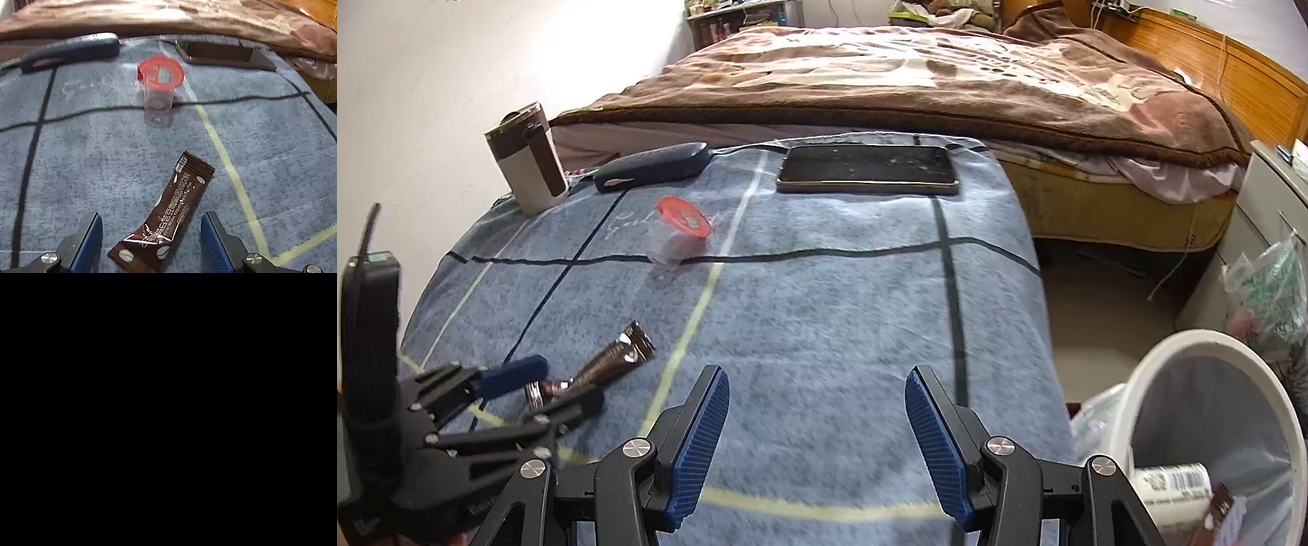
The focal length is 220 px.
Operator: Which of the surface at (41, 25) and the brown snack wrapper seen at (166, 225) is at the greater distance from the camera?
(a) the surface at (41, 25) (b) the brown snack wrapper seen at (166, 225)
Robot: (a)
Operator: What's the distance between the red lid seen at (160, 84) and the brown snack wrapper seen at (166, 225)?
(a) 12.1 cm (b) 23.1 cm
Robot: (a)
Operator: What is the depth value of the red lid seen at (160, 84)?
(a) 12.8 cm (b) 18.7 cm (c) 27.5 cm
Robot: (b)
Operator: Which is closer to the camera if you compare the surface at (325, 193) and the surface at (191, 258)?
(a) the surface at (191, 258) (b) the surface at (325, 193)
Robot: (a)
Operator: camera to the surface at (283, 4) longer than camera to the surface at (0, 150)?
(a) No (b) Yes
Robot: (b)
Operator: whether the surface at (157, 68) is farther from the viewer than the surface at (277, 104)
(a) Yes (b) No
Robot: (b)
